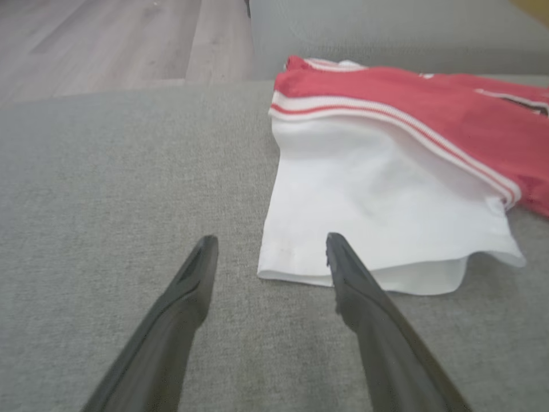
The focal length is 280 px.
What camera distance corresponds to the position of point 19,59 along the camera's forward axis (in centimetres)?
114.1

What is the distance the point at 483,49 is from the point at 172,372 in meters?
0.621

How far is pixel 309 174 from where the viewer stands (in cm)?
17.8

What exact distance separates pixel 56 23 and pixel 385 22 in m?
1.740

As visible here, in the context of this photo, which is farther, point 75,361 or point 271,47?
point 271,47

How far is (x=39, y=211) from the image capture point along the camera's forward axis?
0.165m

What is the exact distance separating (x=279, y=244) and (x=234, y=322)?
1.75 inches

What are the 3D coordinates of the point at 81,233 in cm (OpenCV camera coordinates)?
(-10.8, 1.6, 15.3)

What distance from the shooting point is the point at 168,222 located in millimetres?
157

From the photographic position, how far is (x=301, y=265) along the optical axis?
13.6cm

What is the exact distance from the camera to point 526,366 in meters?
0.111

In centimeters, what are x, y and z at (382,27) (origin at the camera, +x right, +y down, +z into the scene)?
(17.5, -28.8, 45.8)

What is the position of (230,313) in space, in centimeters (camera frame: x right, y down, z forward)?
(-2.0, 4.9, 12.4)

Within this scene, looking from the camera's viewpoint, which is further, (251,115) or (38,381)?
(251,115)

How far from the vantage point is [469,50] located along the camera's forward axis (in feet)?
1.510

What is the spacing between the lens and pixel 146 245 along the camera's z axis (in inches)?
5.78

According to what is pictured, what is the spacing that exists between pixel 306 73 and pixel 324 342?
164 mm

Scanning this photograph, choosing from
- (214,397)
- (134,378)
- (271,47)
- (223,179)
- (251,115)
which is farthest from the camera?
(271,47)

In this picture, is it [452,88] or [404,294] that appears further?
[452,88]

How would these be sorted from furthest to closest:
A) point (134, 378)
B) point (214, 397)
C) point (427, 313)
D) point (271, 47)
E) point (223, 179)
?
point (271, 47)
point (223, 179)
point (427, 313)
point (214, 397)
point (134, 378)

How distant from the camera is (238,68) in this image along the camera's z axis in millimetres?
1093

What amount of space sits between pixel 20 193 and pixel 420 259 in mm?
241

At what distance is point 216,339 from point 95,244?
3.42 inches
